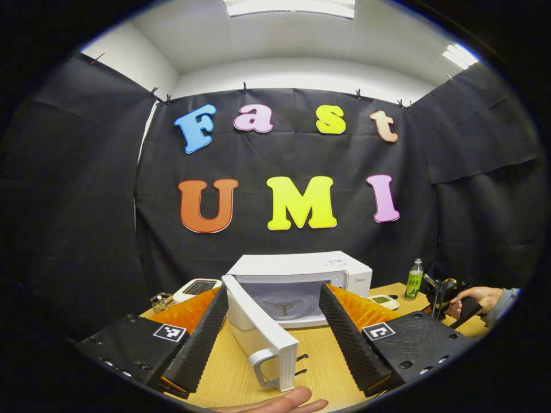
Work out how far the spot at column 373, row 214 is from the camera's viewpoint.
Approximately 80.8 cm
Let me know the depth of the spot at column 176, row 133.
Approximately 82.7 cm
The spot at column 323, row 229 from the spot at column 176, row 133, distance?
Approximately 95.5 cm
